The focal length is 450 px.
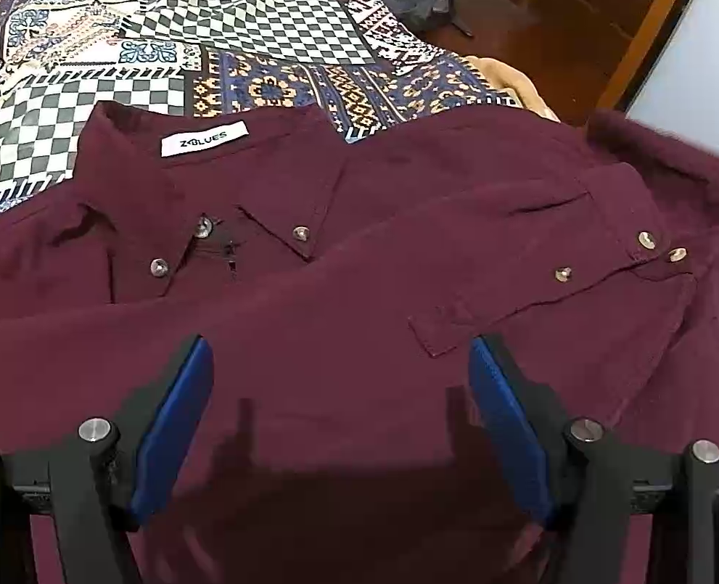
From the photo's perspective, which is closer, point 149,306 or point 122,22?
point 149,306

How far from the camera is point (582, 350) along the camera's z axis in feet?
0.59

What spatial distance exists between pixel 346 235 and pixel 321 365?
9.4cm

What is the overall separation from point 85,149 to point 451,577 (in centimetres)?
27.1

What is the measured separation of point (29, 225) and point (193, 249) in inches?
4.04

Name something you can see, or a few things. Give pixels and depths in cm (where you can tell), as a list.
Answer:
- lifted cloth (704, 166)
- dark red button-up shirt (312, 340): 19.5 cm
- patterned bedspread (225, 6): 41.5 cm

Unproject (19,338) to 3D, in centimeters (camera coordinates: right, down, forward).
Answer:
(-17.2, 3.1, 18.0)

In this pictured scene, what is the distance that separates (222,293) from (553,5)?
208.3 centimetres

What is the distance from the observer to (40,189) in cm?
23.4

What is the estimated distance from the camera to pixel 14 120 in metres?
0.24

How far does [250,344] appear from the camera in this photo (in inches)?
7.55

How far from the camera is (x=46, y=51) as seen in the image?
0.879ft

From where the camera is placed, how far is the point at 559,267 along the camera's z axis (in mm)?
212

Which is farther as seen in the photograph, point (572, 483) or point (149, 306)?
point (149, 306)

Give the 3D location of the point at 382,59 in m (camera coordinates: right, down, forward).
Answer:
(0.027, -0.251, 0.438)

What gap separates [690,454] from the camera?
0.07 m

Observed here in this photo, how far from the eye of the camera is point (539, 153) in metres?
0.29

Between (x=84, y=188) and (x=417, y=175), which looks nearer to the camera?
(x=84, y=188)
